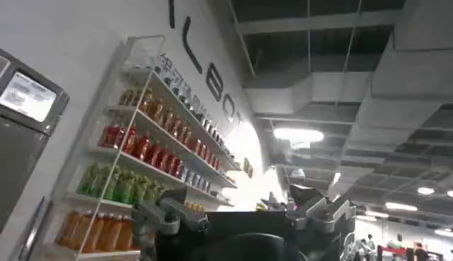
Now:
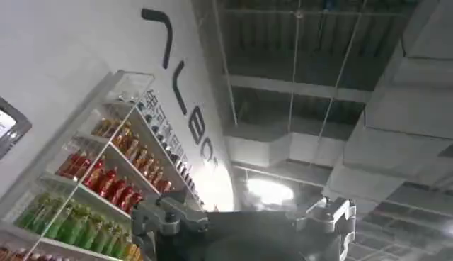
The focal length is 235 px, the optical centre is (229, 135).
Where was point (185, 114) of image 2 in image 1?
[201, 72]
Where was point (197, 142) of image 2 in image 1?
[218, 99]
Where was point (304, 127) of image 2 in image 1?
[326, 65]
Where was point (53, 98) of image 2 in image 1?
[76, 77]
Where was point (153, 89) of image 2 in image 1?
[166, 52]
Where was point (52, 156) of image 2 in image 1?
[90, 130]
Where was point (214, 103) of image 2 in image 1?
[228, 57]
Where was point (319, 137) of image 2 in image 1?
[343, 72]
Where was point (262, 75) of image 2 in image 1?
[273, 16]
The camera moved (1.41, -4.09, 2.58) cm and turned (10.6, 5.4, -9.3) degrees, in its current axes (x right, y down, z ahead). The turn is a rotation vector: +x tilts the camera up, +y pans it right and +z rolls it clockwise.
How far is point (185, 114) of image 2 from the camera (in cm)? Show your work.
Match in image 1: (201, 72)
Lens distortion: small
With the camera's turn undone = (201, 72) rotated by (-10.6, -5.4, 9.3) degrees = (187, 111)
Disparity in y = 111 - 114 = -3 px, too small to triangulate
Estimated depth ≈ 323.3 cm
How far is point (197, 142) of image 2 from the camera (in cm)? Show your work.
Match in image 1: (218, 99)
Lens distortion: small
With the camera's turn undone = (218, 99) rotated by (-10.6, -5.4, 9.3) degrees = (198, 139)
Disparity in y = 139 - 142 = -3 px, too small to triangulate
Estimated depth ≈ 386.1 cm
